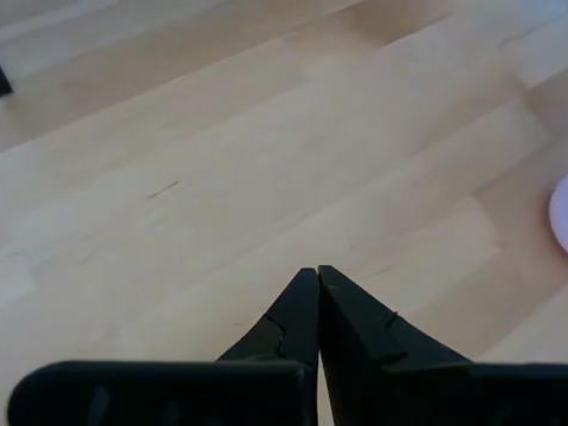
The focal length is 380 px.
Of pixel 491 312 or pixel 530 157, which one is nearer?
pixel 491 312

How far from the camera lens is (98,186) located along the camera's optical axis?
24.8 cm

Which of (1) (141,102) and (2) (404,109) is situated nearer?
(1) (141,102)

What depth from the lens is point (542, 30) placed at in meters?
0.369

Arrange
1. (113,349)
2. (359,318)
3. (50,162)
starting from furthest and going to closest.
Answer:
1. (50,162)
2. (113,349)
3. (359,318)

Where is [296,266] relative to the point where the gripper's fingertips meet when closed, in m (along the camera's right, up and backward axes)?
(0.002, -0.016, -0.148)

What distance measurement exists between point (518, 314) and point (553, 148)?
5.87 inches

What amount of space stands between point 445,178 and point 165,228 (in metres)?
0.212

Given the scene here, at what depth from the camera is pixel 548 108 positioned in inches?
13.43

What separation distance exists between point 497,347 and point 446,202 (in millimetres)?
107

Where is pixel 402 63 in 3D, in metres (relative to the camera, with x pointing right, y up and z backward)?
(0.099, 0.126, -0.326)

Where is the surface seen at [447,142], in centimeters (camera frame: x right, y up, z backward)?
(13.0, 5.6, -31.0)

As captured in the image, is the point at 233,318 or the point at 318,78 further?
the point at 318,78

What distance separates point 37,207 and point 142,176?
68 mm

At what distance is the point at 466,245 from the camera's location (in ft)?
0.938

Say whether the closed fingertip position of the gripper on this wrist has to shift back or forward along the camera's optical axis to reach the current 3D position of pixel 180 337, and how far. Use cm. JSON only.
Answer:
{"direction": "forward", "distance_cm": 12.1}

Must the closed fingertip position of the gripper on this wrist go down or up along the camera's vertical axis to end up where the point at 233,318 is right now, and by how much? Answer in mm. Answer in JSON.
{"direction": "down", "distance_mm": 47}

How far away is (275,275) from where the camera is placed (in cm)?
25.3

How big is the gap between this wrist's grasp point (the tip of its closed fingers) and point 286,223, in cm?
15.6

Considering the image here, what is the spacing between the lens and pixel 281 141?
283 millimetres

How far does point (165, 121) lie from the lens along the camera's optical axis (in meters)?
0.270

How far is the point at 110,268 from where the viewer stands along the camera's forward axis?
0.770 feet

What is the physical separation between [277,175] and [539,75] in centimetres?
26.5

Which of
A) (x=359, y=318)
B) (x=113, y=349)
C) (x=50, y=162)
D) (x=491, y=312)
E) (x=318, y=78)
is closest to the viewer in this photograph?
(x=359, y=318)

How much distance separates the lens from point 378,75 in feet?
1.040

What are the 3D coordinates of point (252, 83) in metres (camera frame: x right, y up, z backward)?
(-0.024, 0.099, -0.292)

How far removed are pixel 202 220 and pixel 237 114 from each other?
0.085 meters
